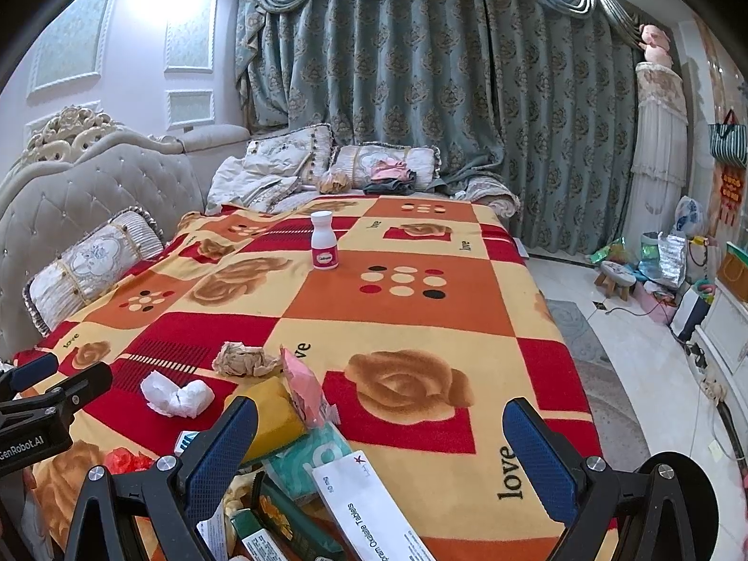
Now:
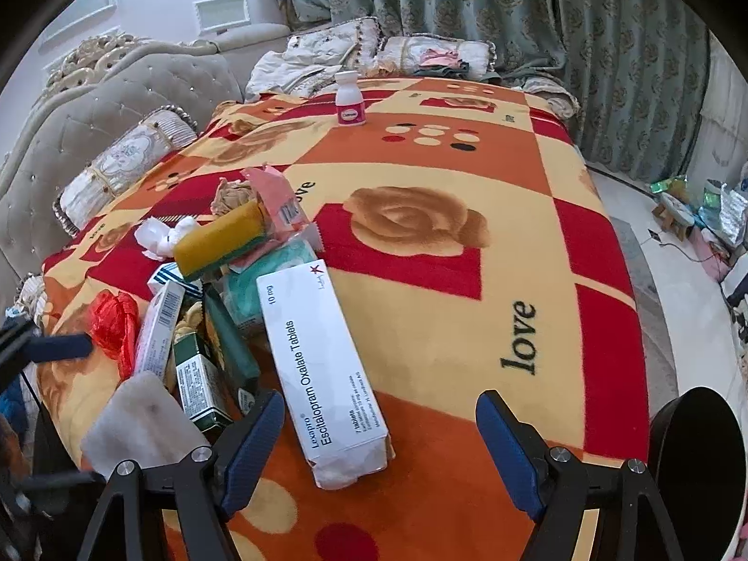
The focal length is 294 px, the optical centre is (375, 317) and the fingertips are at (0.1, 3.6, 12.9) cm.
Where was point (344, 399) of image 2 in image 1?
[403, 550]
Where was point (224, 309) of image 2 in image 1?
[285, 496]
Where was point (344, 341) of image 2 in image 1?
[394, 512]
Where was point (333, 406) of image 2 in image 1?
[396, 556]
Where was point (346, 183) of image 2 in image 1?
[340, 346]
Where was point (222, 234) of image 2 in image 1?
[274, 434]
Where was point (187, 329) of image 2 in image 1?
[236, 504]
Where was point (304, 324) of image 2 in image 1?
[362, 505]
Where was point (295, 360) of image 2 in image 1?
[361, 531]
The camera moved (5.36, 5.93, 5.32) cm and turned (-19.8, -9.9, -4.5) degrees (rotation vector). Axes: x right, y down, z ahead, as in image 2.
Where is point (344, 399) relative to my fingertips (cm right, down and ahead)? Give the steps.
Same point in image 1: (403, 550)
Lens distortion: large, but it has little effect on this depth
With the camera's turn undone = (403, 550) rotated by (19.8, 9.9, 4.5) degrees = (434, 422)
Parallax in x = 434 - 344 = 90 px
Pixels from centre = 434 - 375 = 59 px
Depth = (focal length * move right - pixels from centre * move ahead) / parallax = (294 * 5.36 - 59 * 5.32) / 90 = (1575.84 - 313.88) / 90 = 1261.96 / 90 = 14.0 cm
Right of the camera = (x - centre x) * depth / focal length = (344 - 375) * 14.0 / 294 = -1.5 cm
Down from the camera = (y - centre y) * depth / focal length = (399 - 317) * 14.0 / 294 = 3.9 cm
Offset = (right, down, depth) - fingertips = (-1.5, 3.9, 14.0) - (0.1, 3.6, 12.9) = (-1.6, 0.3, 1.1) cm
Between the fingers? maybe
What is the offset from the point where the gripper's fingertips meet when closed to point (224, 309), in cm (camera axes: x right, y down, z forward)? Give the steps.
Same point in image 1: (285, 496)
Lens distortion: large, but it has little effect on this depth
With the camera's turn undone = (285, 496) rotated by (19.8, 9.9, 4.5) degrees = (338, 369)
Parallax in x = 338 - 224 = 114 px
Pixels from centre = 338 - 375 = -37 px
Depth = (focal length * move right - pixels from centre * move ahead) / parallax = (294 * 5.36 - (-37) * 5.32) / 114 = (1575.84 - (-196.84)) / 114 = 1772.68 / 114 = 15.5 cm
Right of the camera ≈ -8.7 cm
Down from the camera ≈ -0.5 cm
Offset = (right, down, depth) - fingertips = (-8.7, -0.5, 15.5) - (0.1, 3.6, 12.9) = (-8.8, -4.1, 2.6) cm
Between the fingers? no
